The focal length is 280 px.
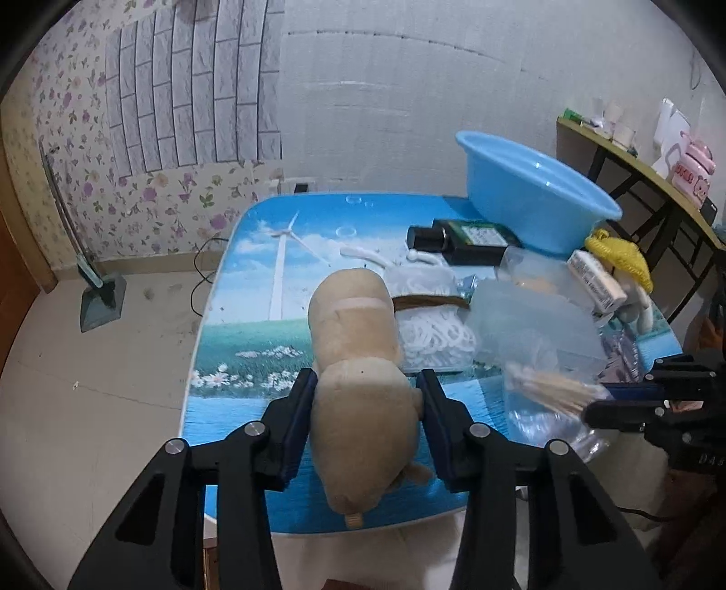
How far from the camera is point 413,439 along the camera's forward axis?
0.285ft

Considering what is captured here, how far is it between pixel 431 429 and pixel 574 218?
0.290 metres

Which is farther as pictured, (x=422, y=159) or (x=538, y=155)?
(x=422, y=159)

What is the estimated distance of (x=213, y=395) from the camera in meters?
0.148

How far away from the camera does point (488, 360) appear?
170 mm

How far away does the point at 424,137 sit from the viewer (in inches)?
28.19

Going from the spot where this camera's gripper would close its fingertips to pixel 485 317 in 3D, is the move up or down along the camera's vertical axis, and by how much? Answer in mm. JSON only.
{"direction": "up", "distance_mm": 26}

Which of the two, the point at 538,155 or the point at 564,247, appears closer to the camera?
the point at 564,247

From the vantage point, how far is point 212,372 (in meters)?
0.159

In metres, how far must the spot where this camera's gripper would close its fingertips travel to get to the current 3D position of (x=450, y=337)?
0.059

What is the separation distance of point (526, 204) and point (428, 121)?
60.1cm

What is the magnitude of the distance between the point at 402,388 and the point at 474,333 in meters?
0.088

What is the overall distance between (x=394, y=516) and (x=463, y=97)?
91.3 centimetres

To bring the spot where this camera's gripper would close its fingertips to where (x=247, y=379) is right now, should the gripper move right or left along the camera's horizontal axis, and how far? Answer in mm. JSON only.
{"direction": "left", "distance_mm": 74}

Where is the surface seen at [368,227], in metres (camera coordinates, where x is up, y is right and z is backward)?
(0.082, 0.003, -0.292)

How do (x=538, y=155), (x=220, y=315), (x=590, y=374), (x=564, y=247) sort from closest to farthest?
(x=590, y=374) < (x=220, y=315) < (x=564, y=247) < (x=538, y=155)

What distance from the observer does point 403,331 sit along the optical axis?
0.158m

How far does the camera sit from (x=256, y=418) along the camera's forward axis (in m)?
0.142

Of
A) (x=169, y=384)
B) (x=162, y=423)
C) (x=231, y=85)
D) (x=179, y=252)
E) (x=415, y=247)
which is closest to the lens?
(x=415, y=247)

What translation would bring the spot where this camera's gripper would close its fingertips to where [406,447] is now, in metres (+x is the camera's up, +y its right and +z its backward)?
(-0.013, 0.014, 0.048)

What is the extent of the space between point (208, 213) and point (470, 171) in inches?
34.72

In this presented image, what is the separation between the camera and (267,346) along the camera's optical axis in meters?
0.178

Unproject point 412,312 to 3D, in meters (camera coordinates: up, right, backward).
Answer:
(-0.005, 0.028, -0.167)

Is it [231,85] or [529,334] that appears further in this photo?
[231,85]

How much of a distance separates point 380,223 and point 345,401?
9.60 inches

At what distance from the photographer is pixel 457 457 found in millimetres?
67

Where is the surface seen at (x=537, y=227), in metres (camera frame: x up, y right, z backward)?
(0.087, 0.197, -0.266)
